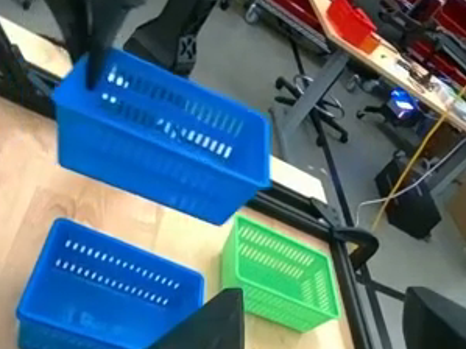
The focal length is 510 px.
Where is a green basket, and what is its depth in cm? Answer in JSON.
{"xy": [275, 267], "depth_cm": 66.6}
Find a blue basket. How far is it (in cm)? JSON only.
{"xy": [164, 148], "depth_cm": 31.3}
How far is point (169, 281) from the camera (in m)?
0.501
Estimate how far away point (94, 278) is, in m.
0.487
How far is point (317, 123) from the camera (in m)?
3.283
